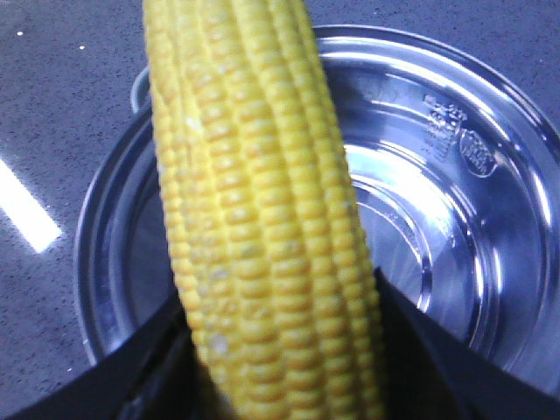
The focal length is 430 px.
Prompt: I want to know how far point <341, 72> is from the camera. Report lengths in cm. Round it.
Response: The estimated depth of point <341, 72> from the camera is 27 cm.

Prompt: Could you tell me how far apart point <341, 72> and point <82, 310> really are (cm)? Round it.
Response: Straight-line distance, point <341, 72> to point <82, 310>: 20 cm.

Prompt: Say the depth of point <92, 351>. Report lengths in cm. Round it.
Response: The camera sees point <92, 351> at a depth of 18 cm.

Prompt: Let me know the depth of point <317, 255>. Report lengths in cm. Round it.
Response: The camera sees point <317, 255> at a depth of 9 cm.

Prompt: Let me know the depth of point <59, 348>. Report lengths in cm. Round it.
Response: Measured from the camera, point <59, 348> is 33 cm away.

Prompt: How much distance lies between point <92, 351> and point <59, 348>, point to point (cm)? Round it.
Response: Measured point to point, point <92, 351> and point <59, 348> are 17 cm apart.

